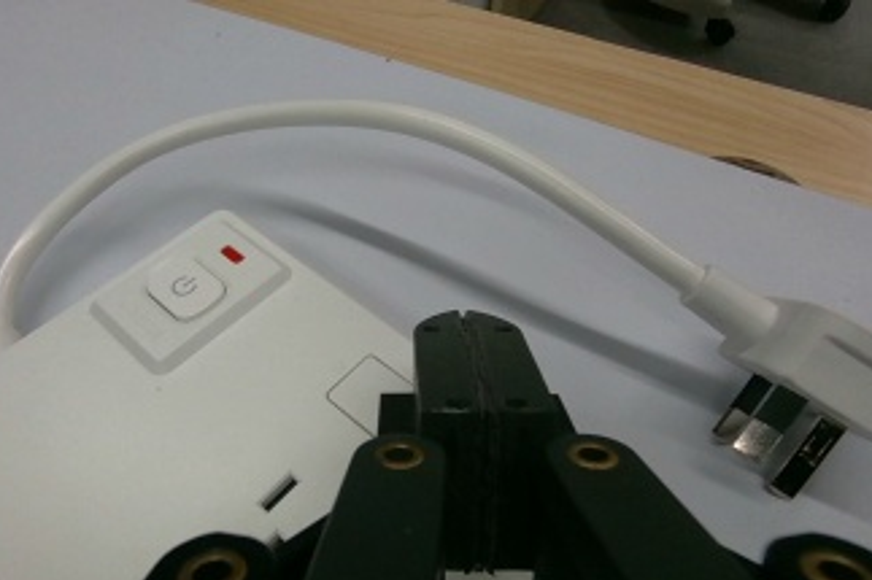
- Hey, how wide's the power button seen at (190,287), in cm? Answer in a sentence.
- To fit around the power button seen at (190,287), the fingers should spread 1.3 cm.
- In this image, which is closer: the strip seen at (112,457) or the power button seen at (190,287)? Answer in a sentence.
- Between the strip seen at (112,457) and the power button seen at (190,287), the one that comes first in depth is the strip.
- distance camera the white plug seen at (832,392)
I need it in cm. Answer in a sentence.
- Along the camera's viewing axis, the white plug seen at (832,392) is 11.3 cm out.
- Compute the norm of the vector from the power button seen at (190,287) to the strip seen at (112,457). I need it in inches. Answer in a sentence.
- The power button seen at (190,287) and the strip seen at (112,457) are 1.6 in apart.
